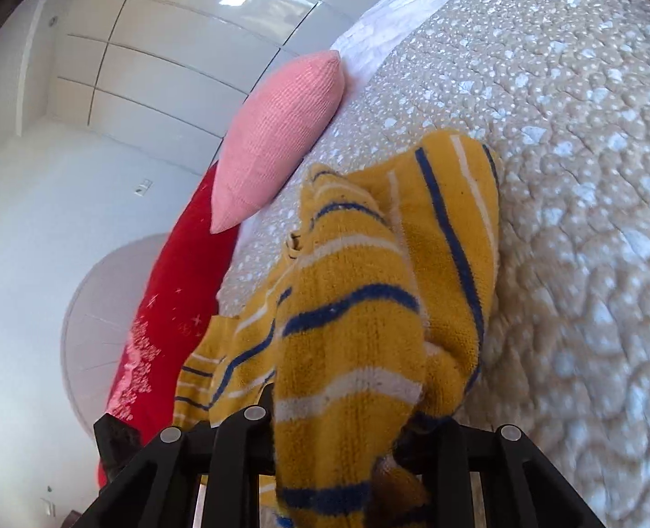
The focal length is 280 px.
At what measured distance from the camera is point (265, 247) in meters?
0.478

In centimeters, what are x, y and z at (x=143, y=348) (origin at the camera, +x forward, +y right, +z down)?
(53.5, -42.4, 18.6)

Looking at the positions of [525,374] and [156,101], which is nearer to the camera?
[525,374]

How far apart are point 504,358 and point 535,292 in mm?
34

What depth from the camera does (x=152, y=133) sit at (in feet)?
6.063

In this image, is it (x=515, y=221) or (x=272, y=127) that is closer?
(x=515, y=221)

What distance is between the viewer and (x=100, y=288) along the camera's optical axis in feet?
4.108

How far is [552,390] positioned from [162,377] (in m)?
0.666

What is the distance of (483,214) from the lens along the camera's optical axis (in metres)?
0.105

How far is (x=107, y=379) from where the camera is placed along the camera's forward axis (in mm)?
1048

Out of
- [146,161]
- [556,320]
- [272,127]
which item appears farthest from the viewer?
[146,161]

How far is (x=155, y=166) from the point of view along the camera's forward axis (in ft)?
6.514

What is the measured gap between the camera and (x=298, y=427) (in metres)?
0.061

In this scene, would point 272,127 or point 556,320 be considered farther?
point 272,127

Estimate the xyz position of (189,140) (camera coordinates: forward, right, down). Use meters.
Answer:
(1.970, -1.112, -1.028)

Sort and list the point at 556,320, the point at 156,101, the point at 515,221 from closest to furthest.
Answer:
the point at 556,320 → the point at 515,221 → the point at 156,101

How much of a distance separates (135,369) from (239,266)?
0.353 m

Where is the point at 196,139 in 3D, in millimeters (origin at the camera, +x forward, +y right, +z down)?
(1971, -1043, -1029)

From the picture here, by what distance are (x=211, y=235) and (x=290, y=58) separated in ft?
4.963

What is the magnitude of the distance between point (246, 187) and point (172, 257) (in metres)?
0.352

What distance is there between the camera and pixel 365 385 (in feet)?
0.191

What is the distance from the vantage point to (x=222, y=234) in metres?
0.801
